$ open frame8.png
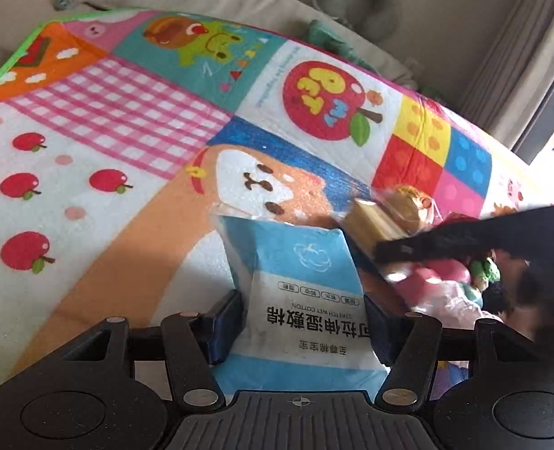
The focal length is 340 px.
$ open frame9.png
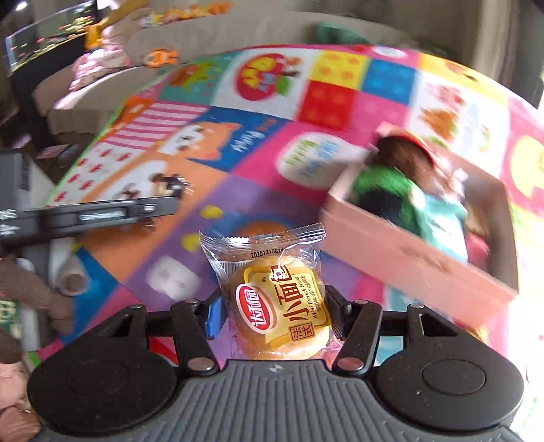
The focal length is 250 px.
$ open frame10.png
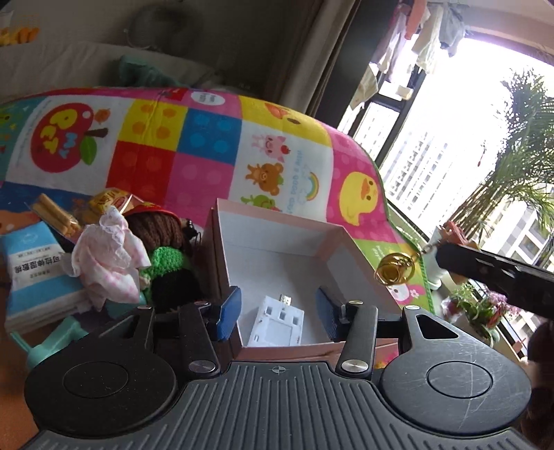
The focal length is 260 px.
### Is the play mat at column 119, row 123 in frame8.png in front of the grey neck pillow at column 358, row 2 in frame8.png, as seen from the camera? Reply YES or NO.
YES

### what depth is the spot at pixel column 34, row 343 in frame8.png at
around 10.6cm

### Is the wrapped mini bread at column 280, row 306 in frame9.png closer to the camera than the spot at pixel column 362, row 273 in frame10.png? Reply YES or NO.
YES

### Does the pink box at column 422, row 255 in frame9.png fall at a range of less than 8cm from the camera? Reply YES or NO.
NO

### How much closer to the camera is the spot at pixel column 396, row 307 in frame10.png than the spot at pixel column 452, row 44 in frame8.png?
80.4cm

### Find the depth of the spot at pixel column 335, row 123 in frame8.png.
around 43.3cm

